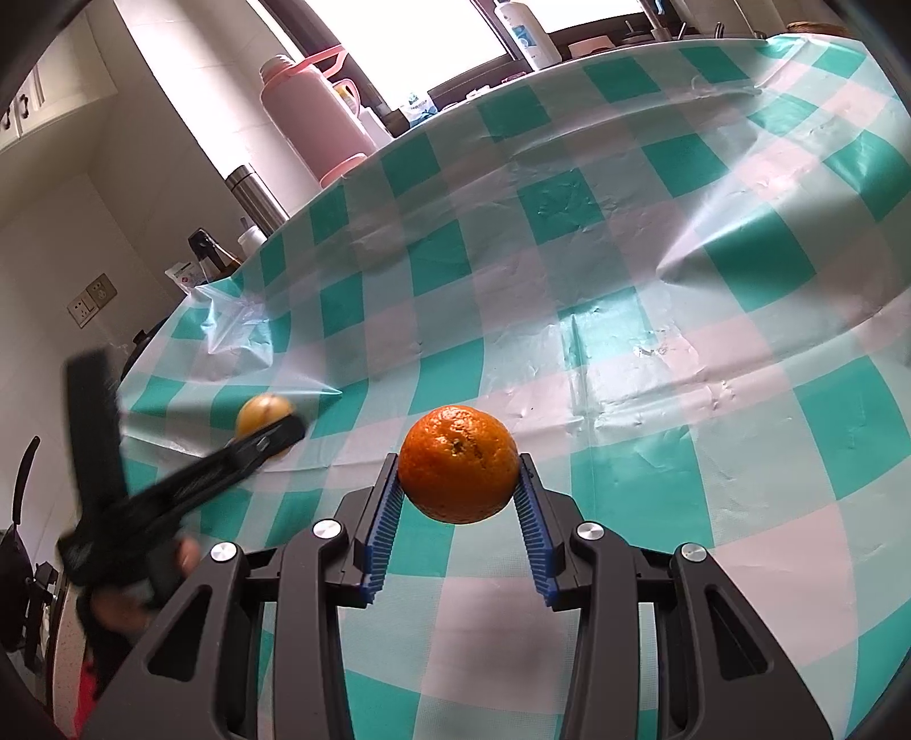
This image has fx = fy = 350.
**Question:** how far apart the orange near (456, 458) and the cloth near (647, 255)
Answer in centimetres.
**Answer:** 19.6

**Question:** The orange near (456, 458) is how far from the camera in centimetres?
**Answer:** 9.8

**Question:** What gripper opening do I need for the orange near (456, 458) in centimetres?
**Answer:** 3.6

